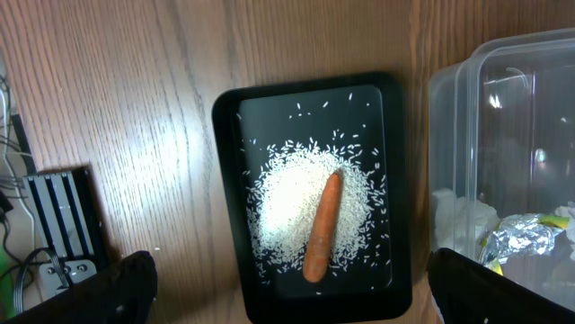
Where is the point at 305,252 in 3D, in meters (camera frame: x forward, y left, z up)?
(0.358, -0.020, -0.110)

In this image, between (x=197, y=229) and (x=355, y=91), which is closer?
(x=355, y=91)

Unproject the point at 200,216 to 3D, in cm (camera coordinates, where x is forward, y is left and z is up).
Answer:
(35.6, 10.8, -6.6)

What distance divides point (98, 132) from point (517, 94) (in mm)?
473

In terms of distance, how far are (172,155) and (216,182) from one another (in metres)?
0.060

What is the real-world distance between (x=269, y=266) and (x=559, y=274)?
36.0cm

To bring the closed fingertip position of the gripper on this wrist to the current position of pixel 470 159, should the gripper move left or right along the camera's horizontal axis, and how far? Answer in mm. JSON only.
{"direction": "right", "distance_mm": 153}

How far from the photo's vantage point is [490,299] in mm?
67

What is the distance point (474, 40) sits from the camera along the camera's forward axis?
0.307 meters

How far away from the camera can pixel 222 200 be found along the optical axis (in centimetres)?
35.1

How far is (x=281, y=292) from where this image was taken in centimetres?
37.1

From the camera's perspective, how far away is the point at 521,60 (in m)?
0.302

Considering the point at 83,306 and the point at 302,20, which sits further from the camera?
the point at 302,20

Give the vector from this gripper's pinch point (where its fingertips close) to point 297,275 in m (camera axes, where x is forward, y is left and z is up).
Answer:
(0.269, -0.011, -0.108)

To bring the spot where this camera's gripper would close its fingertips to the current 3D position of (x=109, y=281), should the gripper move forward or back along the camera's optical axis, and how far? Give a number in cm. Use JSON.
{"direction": "back", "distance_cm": 2.3}

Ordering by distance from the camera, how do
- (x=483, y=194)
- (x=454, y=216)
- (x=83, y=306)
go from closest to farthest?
1. (x=83, y=306)
2. (x=454, y=216)
3. (x=483, y=194)

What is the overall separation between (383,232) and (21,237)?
51.4 centimetres

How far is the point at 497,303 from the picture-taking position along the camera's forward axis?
0.066 meters

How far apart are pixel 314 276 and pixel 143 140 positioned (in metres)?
0.255

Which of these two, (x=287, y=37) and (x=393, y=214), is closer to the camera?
(x=287, y=37)

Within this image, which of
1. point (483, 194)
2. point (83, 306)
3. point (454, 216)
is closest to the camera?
point (83, 306)

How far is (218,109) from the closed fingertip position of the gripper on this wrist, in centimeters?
23.7

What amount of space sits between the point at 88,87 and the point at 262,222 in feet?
0.829

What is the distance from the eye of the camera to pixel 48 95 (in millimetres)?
331

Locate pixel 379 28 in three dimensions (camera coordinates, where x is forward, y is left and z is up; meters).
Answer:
(0.307, -0.095, 0.142)

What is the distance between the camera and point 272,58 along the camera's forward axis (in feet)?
1.036

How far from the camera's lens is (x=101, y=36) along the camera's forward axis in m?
0.317
